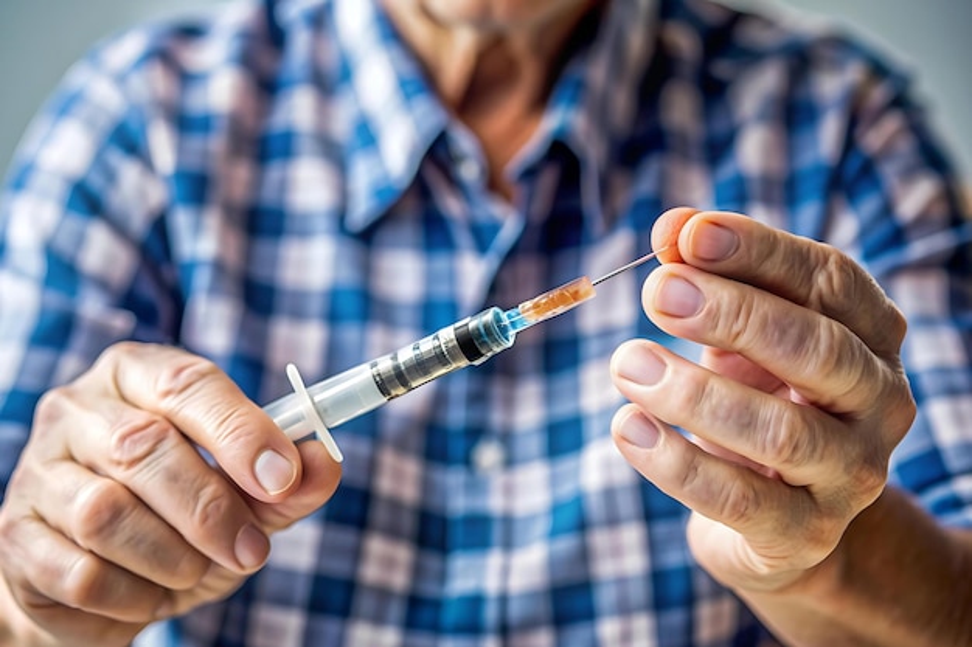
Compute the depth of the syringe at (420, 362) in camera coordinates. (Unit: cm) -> 35cm
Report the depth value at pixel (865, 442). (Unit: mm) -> 326mm
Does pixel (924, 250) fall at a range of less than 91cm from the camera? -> yes
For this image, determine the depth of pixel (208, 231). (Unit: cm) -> 43cm
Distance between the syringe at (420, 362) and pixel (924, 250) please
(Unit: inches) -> 7in
